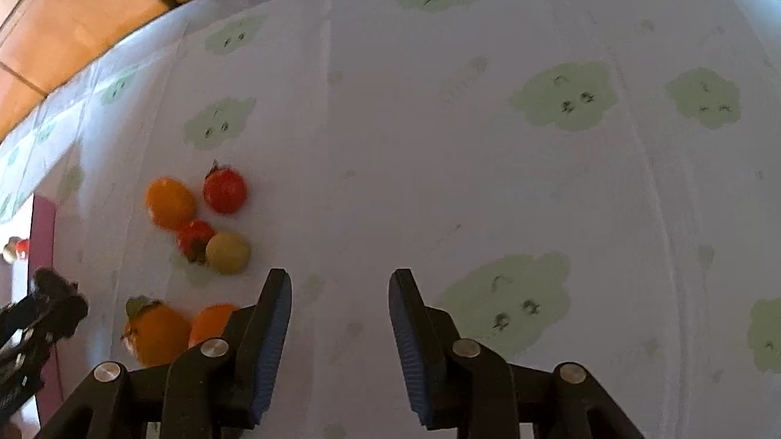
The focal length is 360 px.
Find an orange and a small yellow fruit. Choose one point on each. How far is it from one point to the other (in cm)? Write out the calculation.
Orange: at (171, 202), depth ~ 21.8 cm
Small yellow fruit: at (227, 250), depth ~ 19.6 cm
Offset in the image plane ~ 5.2 cm
Depth offset = 21.8 - 19.6 = 2.2 cm
Straight-line distance = sqrt(offset in the image plane**2 + depth offset**2) = sqrt(5.2**2 + 2.2**2) = 5.6 cm
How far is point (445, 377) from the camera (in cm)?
7.1
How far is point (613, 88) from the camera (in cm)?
16.3
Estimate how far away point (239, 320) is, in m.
0.09
